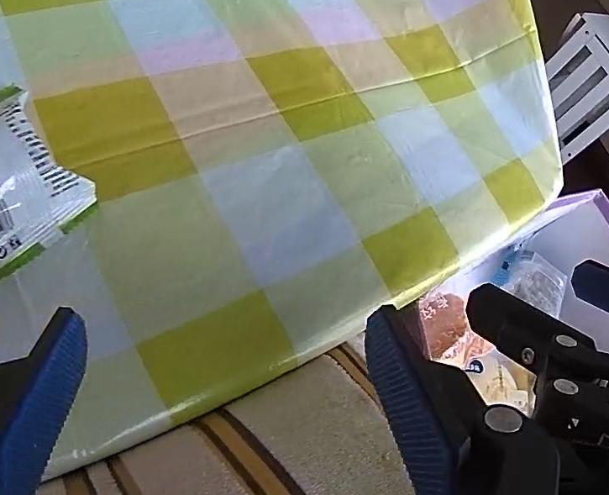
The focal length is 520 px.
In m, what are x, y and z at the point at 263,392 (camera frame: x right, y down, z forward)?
(-0.015, 0.056, 0.196)

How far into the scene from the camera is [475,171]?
30.6cm

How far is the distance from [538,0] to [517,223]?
5.627 feet

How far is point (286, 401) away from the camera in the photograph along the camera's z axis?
19.0cm

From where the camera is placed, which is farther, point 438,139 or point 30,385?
point 438,139

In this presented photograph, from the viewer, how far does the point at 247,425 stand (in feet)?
0.576

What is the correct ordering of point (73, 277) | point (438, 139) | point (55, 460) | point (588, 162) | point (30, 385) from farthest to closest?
point (588, 162) → point (438, 139) → point (73, 277) → point (55, 460) → point (30, 385)

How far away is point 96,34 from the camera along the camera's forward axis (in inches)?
8.68

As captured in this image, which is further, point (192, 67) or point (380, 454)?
point (192, 67)

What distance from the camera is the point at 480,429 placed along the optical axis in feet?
0.264

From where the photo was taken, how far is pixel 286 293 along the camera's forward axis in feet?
0.695

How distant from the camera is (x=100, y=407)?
16.0 centimetres

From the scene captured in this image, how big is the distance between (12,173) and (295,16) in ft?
0.672

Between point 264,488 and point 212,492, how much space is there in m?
0.016

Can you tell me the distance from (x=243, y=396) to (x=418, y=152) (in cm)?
16.9

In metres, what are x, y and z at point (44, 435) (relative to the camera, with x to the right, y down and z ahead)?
(-0.047, 0.037, 0.085)

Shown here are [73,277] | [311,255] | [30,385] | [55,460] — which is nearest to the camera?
[30,385]

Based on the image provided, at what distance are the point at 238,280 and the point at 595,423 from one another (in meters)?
0.141

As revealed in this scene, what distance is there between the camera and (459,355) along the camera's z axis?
0.342 m

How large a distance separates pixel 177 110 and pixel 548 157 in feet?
0.893

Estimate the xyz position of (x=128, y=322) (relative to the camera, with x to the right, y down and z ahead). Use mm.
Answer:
(-62, 28, 176)

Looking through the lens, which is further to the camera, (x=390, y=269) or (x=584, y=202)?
(x=584, y=202)

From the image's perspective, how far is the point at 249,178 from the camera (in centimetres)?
22.7
